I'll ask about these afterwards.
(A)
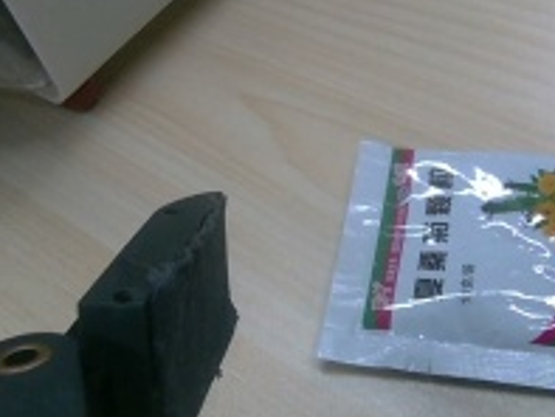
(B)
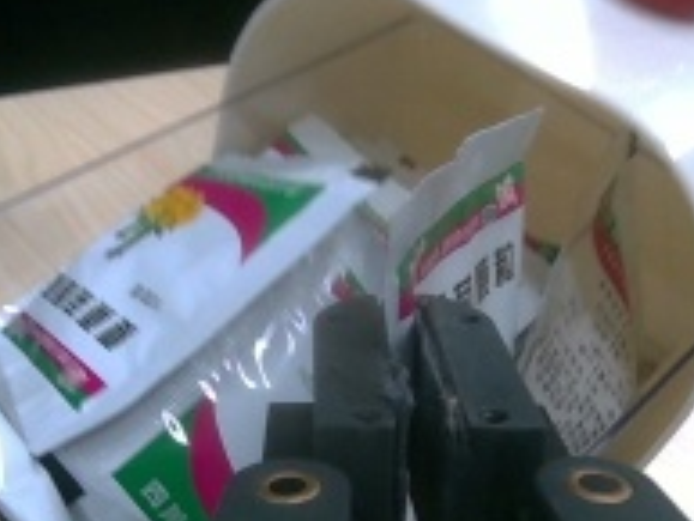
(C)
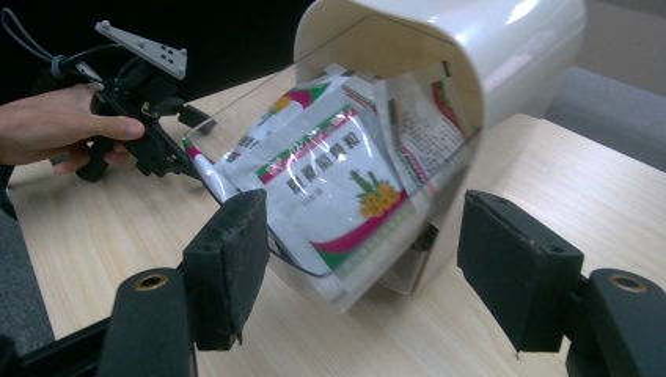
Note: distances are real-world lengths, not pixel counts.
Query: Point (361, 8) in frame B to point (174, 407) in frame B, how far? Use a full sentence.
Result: A string stretched from point (361, 8) in frame B to point (174, 407) in frame B would measure 116 mm.
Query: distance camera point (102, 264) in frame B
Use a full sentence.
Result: The distance between the lens and point (102, 264) in frame B is 170 mm.
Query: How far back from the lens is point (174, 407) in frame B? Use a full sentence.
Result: The z-distance from the camera to point (174, 407) in frame B is 135 mm.
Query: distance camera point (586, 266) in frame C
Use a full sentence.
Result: The photo places point (586, 266) in frame C at a depth of 309 mm.
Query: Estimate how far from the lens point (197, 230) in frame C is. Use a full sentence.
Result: Point (197, 230) in frame C has a depth from the camera of 322 mm.
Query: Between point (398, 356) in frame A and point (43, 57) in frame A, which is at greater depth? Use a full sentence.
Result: Of the pair point (398, 356) in frame A and point (43, 57) in frame A, the one farther out is point (43, 57) in frame A.
